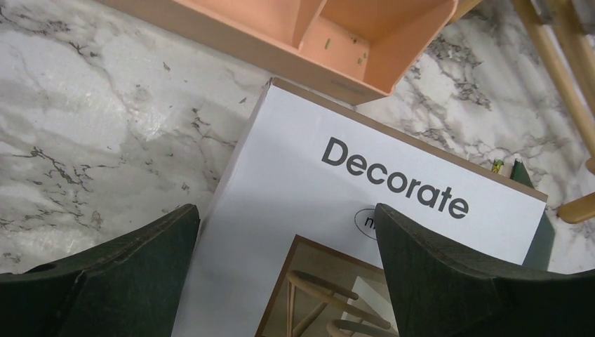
From the gripper's fingertips, is the dark green book at 519,173 at most 8 inches away in a straight line? Yes or no?
No
Versus the dark green book at 519,173, is the white book at 323,163 closer or farther in camera depth?
Closer
Given that the dark green book at 519,173 won't move, must the white book at 323,163 go left or right to reach it?
Right
